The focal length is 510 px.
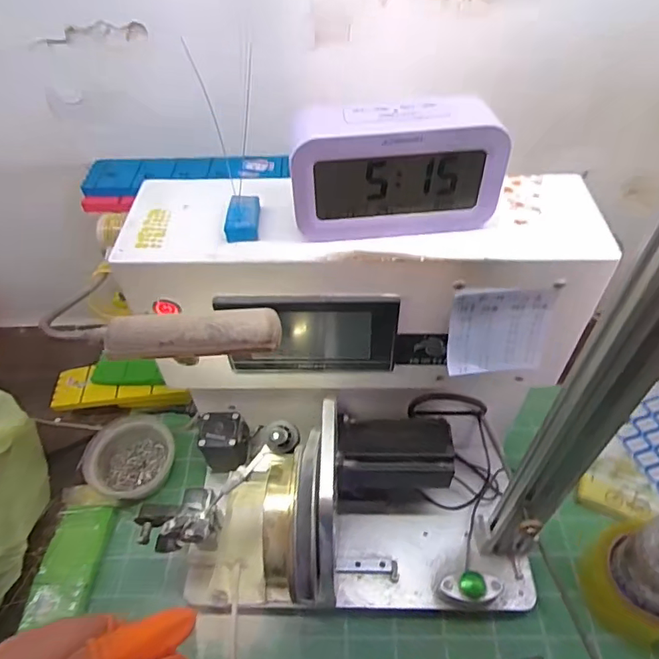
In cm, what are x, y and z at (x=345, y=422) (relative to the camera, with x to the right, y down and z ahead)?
(1.7, 9.6, 51.8)

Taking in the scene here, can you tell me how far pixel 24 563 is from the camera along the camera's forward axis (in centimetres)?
54.0

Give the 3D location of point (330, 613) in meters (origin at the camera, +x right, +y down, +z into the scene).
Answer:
(0.001, 0.288, 0.513)

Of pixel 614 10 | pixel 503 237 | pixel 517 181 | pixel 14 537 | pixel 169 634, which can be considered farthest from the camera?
pixel 14 537

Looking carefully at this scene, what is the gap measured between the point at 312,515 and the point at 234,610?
20.2 cm

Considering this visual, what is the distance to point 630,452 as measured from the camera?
0.59 m

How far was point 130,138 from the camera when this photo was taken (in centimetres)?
60.1

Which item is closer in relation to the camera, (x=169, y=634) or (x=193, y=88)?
(x=169, y=634)

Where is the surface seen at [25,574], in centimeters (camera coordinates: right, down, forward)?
(-32.3, 26.1, 53.7)

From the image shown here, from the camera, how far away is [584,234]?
35.1 cm

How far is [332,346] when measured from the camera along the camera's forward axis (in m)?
0.47

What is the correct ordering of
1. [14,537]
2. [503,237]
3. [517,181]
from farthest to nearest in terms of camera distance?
1. [14,537]
2. [517,181]
3. [503,237]

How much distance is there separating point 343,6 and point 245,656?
616mm

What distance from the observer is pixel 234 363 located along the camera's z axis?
0.42 meters

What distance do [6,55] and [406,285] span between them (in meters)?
0.73

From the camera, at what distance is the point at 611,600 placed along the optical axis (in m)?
0.52

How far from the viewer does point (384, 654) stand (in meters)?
0.49

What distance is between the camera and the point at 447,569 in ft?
1.69

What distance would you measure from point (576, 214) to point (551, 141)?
20.4cm

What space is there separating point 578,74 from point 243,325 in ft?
1.43

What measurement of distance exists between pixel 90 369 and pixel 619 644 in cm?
68.8

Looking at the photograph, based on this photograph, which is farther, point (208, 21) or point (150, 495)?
point (150, 495)

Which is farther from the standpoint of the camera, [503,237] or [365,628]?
[365,628]
